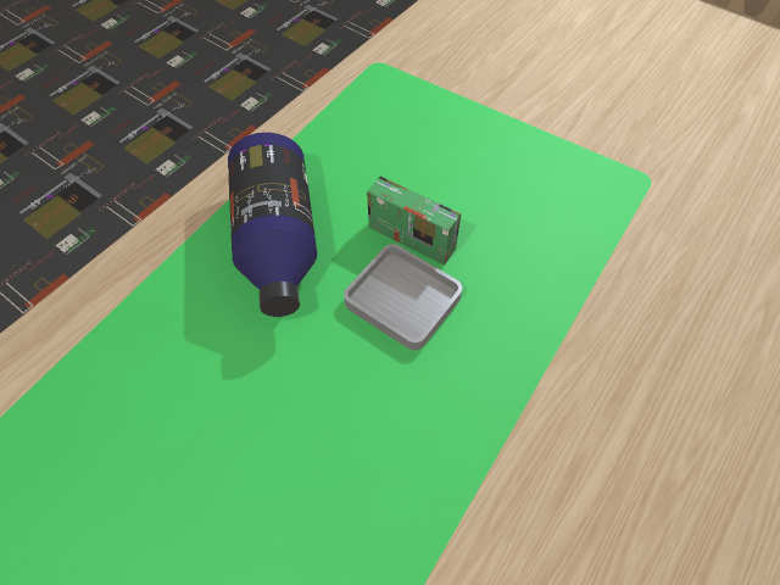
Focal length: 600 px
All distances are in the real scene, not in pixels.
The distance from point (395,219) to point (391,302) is 0.071 meters.
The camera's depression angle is 58°.
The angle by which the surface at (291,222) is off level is 33°.
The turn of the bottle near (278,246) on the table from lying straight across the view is 80°.
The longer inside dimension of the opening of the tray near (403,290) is 0.071 meters.
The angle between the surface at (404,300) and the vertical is 90°.
